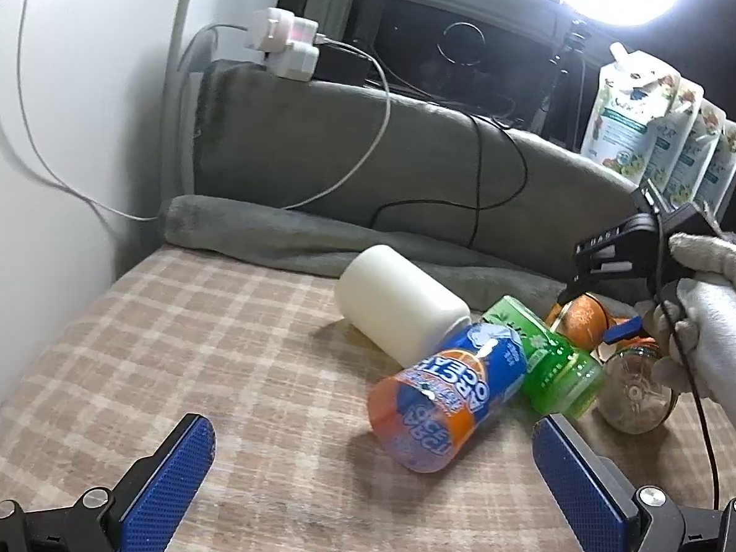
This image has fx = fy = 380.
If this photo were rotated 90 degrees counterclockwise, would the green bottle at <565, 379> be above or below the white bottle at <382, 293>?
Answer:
Above.
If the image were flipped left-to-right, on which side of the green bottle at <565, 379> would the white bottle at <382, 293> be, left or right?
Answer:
Right.
